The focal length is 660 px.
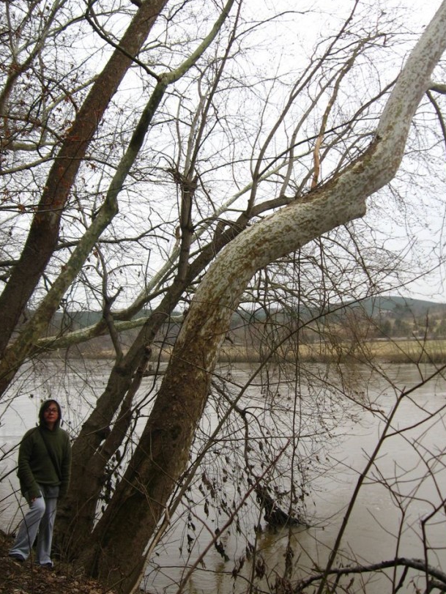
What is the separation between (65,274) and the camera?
6.84 m

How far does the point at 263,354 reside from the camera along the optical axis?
7360 millimetres

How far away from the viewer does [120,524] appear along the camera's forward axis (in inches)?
219

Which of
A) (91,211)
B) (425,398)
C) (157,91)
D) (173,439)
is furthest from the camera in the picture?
(425,398)

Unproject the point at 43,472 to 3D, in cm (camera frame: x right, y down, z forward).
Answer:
(-160, 156, 593)

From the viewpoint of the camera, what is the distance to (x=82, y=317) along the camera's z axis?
962 cm

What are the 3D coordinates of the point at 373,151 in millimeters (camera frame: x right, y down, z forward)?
(1301, -1251, 5602)

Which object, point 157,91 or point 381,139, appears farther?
point 157,91

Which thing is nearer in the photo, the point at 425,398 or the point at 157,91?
the point at 157,91

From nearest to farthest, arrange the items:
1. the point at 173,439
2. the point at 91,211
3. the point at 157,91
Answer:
the point at 173,439
the point at 157,91
the point at 91,211

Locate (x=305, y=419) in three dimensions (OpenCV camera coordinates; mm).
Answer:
(1097, 1619, 8668)

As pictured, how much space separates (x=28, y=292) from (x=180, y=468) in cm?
310

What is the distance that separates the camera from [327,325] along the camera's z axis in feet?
23.8

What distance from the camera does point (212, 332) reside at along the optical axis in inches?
213

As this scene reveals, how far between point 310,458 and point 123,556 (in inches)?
112

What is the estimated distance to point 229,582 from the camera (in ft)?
26.1

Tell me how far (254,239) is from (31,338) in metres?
2.53

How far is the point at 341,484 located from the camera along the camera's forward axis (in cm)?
1097

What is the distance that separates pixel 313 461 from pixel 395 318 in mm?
4613

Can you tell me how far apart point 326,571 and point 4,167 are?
5.01 m

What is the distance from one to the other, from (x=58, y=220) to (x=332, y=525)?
5.51 m

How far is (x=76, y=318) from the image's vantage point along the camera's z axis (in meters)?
9.44

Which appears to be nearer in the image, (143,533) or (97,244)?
(143,533)
